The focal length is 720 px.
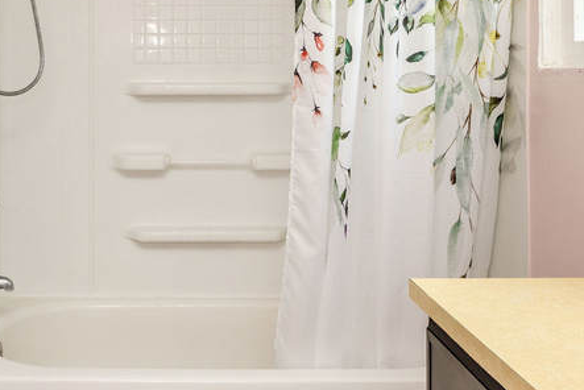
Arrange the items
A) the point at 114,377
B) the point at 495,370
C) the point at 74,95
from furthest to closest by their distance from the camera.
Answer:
the point at 74,95 → the point at 114,377 → the point at 495,370

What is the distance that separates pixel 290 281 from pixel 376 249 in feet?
0.73

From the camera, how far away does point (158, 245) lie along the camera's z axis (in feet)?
7.68

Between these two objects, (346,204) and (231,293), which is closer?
(346,204)

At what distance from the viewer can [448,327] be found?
1023mm

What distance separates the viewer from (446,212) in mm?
1814

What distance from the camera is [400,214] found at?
1783mm

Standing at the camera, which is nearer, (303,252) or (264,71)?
(303,252)

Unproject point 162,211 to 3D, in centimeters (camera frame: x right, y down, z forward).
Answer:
(-42, 5, 233)

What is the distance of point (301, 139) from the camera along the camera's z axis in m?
1.73

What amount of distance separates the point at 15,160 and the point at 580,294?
5.68 feet

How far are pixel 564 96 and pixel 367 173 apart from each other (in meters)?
0.47

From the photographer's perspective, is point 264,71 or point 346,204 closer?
point 346,204

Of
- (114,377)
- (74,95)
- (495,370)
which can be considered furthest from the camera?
(74,95)

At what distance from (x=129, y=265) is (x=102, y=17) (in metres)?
0.81

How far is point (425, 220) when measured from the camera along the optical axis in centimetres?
179

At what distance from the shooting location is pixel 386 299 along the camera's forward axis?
182cm

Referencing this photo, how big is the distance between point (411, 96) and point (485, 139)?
0.70 ft

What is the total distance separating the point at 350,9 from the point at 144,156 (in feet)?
2.95

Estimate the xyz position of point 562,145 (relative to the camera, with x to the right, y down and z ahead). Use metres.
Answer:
(0.58, -0.12, 1.65)

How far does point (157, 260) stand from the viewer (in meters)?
2.35

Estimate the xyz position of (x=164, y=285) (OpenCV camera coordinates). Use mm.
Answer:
(-422, 288, 2364)

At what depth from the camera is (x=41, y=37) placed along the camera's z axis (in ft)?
6.86
